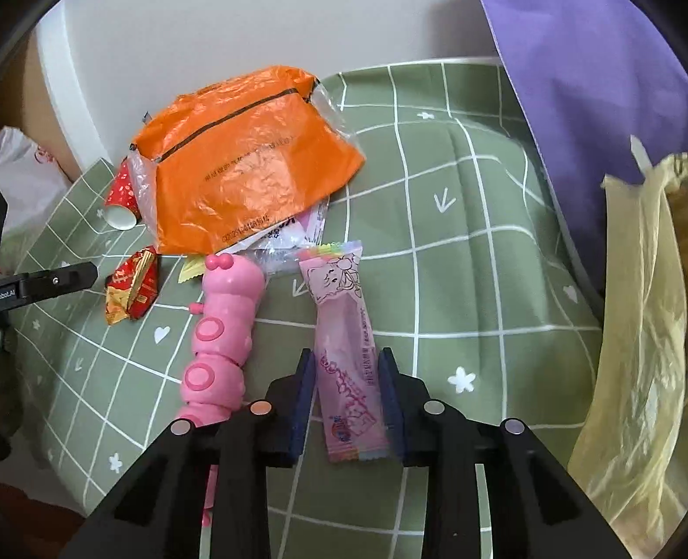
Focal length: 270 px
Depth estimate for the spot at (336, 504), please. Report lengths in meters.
Approx. 0.091 m.
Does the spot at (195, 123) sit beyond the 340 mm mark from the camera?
No.
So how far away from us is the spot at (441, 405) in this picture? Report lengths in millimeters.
Approx. 75 mm.
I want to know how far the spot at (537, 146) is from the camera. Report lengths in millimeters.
Approx. 141 mm.
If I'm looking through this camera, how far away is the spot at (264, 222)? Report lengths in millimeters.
Approx. 153 mm.
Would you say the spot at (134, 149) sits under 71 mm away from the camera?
No.
